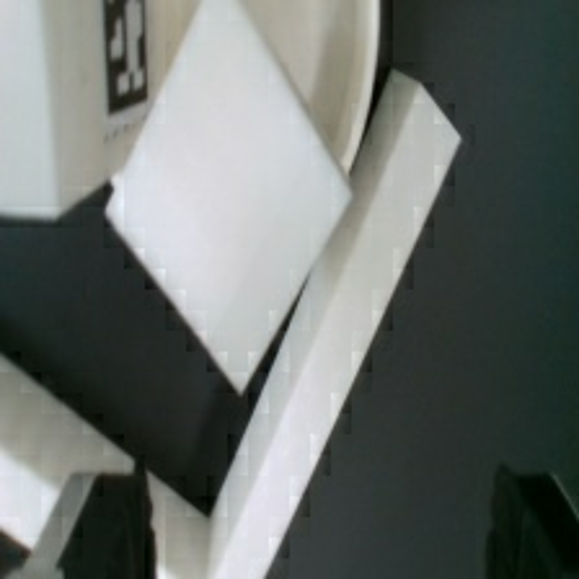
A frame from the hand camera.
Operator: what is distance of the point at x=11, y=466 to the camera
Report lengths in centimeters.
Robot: Looks like 15.7 cm.
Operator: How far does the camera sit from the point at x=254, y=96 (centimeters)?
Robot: 7.8 cm from the camera.
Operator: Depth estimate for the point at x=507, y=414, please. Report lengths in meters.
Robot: Somewhere near 0.219 m.
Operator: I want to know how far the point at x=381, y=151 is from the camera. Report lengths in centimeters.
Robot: It's 15.8 cm away.
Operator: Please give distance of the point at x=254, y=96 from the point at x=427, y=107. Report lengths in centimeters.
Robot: That's roughly 9.0 cm.
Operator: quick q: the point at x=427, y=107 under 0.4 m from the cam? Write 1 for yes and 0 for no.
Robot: 1
